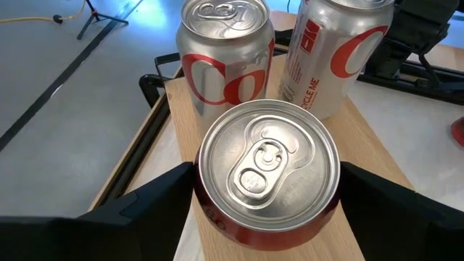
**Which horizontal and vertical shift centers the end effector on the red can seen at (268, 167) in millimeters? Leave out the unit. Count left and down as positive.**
-4, -10

